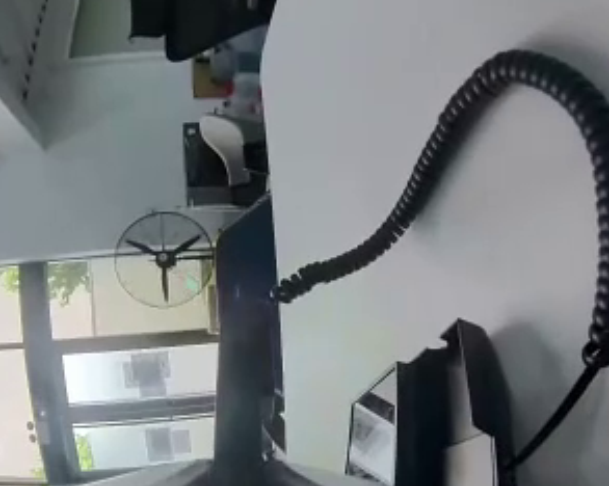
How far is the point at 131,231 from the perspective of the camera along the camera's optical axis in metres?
2.452

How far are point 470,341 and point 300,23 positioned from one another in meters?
0.379

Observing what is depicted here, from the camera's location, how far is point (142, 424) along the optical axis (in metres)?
2.647

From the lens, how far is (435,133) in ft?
0.550

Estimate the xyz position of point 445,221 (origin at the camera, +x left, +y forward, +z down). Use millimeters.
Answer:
(-78, 176, -14)

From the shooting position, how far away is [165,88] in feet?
10.573

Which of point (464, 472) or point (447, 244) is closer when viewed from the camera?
point (464, 472)

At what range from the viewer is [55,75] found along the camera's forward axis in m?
2.805

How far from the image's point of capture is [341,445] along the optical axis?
0.272m

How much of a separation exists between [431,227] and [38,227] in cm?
356.6

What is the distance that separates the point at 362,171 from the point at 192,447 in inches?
142.09

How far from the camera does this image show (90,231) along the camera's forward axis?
8.845 feet

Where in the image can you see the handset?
(246, 352)

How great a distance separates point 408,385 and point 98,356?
3.485m

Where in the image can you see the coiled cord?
(605, 183)

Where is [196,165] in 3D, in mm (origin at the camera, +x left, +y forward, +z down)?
(840, 2448, -647)

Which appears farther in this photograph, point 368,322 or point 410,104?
point 368,322

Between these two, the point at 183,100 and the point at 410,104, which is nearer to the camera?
the point at 410,104

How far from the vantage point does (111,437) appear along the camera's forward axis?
98.09 inches
